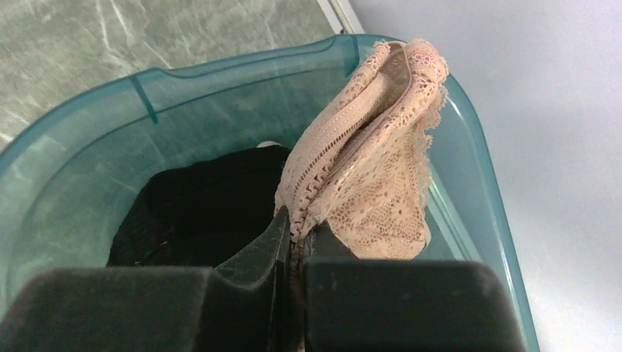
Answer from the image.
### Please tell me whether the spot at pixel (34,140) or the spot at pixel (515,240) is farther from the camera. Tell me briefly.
The spot at pixel (515,240) is the more distant one.

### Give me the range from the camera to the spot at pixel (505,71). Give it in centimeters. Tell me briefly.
It's about 21.8 centimeters away.

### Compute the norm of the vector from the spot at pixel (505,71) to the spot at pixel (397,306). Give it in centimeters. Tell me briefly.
Around 23.9 centimeters, point to point.

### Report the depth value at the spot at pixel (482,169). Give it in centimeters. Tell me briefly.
The depth is 20.6 centimeters.

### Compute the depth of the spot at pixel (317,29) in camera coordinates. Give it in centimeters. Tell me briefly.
Somewhere near 24.6 centimeters.

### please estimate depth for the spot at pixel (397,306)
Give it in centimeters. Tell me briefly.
Somewhere near 3.1 centimeters.

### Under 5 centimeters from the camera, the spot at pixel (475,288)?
yep

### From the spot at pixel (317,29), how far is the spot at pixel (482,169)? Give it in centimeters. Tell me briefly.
Looks like 15.8 centimeters.

